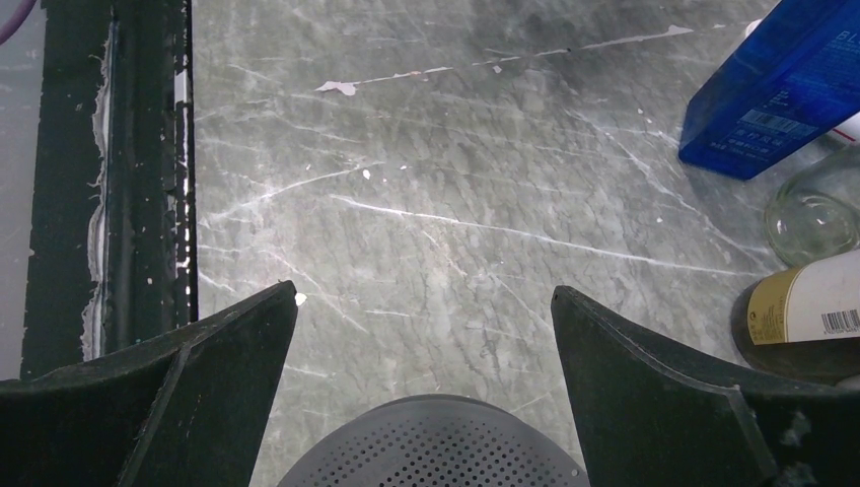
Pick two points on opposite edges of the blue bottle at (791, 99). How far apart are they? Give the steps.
Actual span ≈ 7.3 cm
Edge pixels: (737, 49), (825, 130)
Span in the image = √((825 - 737)² + (130 - 49)²) = 120 px
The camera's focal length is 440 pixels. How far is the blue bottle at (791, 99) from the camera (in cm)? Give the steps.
Distance from the camera = focal length · actual span / span in the image = 440 · 7.3 / 120 = 26.8 cm
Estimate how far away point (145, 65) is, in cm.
37.0
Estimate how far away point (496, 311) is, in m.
0.312
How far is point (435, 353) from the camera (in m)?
0.304
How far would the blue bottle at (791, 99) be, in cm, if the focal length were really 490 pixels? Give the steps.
Distance from the camera = focal length · actual span / span in the image = 490 · 7.3 / 120 = 29.8 cm
